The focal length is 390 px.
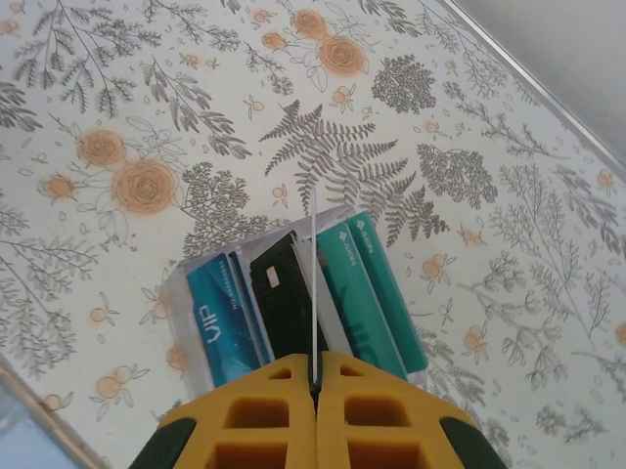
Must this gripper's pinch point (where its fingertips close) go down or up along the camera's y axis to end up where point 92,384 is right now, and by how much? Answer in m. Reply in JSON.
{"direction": "down", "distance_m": 0.054}

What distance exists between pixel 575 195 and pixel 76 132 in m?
0.399

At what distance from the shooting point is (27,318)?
22.7 centimetres

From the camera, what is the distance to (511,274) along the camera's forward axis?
296 mm

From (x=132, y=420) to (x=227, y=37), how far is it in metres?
0.286

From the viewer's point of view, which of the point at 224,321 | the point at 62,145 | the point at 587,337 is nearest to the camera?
the point at 224,321

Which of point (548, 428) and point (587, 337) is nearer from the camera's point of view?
point (548, 428)

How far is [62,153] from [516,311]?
1.129 feet

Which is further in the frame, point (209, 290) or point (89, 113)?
point (89, 113)

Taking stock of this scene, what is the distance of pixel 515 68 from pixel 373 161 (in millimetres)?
186

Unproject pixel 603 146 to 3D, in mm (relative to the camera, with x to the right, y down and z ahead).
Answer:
(267, -81, 353)

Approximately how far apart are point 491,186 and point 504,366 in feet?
0.466

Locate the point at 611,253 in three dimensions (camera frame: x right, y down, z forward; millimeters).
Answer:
(249, 17, 319)

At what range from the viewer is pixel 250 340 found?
19.8 centimetres

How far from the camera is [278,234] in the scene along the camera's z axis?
21.5 cm

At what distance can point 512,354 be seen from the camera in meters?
0.277

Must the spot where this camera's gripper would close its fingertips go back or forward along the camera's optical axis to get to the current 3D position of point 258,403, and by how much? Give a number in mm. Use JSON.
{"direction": "back", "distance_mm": 23}

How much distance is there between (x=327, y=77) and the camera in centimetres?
31.9

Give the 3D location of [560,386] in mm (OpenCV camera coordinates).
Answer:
(179, 111, 276)

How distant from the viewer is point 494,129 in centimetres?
33.5

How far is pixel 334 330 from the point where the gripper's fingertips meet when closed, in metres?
0.100

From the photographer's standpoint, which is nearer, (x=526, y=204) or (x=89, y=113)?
(x=89, y=113)

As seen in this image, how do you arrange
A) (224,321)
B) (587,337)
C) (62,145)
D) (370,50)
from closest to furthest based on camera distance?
(224,321), (62,145), (587,337), (370,50)

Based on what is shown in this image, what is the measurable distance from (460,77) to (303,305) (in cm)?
26.7

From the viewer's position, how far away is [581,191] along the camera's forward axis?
33.3 centimetres

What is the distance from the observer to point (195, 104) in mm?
290

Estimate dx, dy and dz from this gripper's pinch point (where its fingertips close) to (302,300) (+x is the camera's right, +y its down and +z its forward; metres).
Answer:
(-0.006, 0.000, 0.107)
